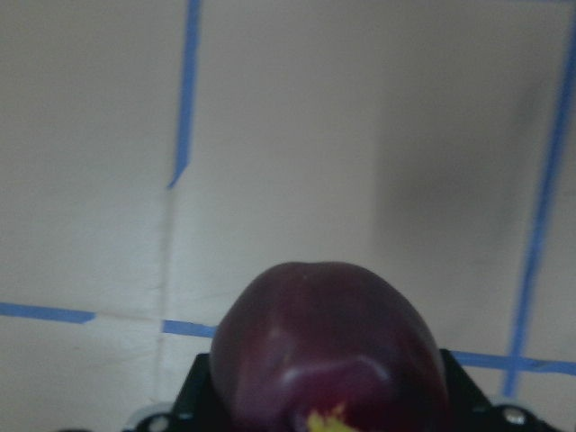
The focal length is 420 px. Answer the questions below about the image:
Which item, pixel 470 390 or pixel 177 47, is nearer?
pixel 470 390

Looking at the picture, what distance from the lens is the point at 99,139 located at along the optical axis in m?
0.290

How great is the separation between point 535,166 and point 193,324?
0.254 meters

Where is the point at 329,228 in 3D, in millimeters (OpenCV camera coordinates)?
(27, 8, 284)

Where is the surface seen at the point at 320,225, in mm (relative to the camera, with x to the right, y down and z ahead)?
(21, 6, 285)

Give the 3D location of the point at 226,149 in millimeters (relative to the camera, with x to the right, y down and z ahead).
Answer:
(-43, -45, 283)

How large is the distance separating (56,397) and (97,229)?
0.137 meters

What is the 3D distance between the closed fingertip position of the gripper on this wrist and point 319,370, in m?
0.040

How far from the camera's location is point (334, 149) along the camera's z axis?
27.7 cm

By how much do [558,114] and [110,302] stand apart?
328 millimetres

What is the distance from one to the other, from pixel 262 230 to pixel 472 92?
0.534ft

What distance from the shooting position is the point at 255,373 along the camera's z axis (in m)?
0.125

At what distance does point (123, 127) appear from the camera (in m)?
0.287

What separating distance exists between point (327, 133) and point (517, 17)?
0.448ft

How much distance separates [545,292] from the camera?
27.8cm

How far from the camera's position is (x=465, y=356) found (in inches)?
11.34

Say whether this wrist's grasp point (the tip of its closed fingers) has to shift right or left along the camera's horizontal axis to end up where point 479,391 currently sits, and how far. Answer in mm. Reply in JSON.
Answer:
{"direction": "right", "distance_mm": 42}

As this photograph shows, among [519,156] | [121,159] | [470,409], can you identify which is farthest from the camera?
[121,159]

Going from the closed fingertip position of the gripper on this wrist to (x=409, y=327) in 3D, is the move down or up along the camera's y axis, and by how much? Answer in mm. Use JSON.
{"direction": "up", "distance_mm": 21}

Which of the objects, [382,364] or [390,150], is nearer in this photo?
[382,364]

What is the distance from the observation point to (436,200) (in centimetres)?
27.6

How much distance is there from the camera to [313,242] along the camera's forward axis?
28.6cm

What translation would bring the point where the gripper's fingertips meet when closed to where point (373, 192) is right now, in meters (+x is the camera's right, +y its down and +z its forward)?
(0.044, -0.074, 0.119)

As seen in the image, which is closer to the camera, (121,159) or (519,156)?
(519,156)

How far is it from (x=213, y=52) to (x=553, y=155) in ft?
0.751

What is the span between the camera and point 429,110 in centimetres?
26.9

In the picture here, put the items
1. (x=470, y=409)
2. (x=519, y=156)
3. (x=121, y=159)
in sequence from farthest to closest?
(x=121, y=159) → (x=519, y=156) → (x=470, y=409)
